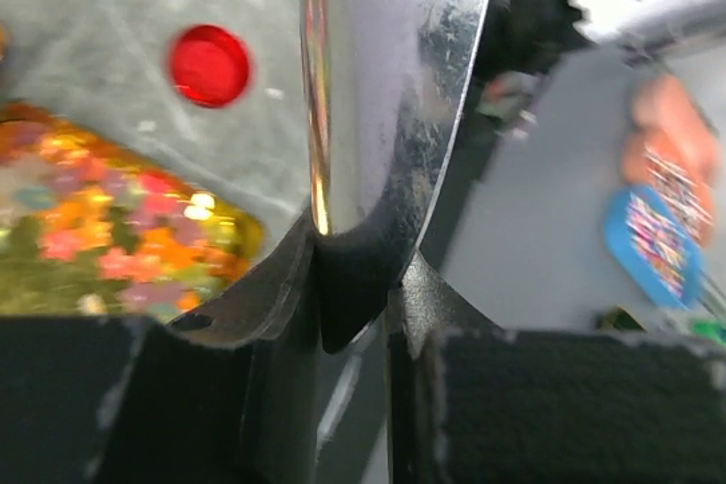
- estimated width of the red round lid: 0.059 m
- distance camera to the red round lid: 0.405 m
